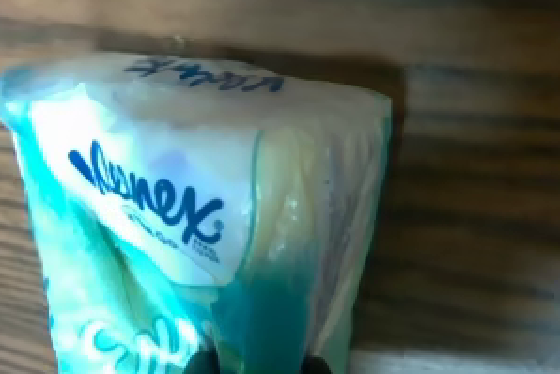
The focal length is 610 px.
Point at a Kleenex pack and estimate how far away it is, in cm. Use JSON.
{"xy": [202, 164], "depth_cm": 6.6}
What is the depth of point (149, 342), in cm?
8.9
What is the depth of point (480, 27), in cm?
7.8
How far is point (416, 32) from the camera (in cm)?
8.1
